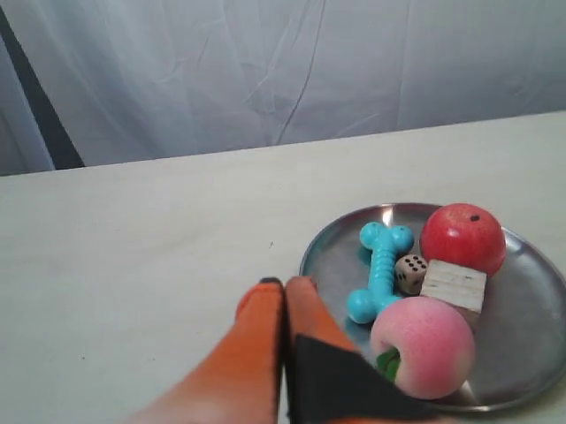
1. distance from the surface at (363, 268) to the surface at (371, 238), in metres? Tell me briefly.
About 0.035 metres.
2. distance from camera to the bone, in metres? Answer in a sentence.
I'd estimate 0.452 metres.
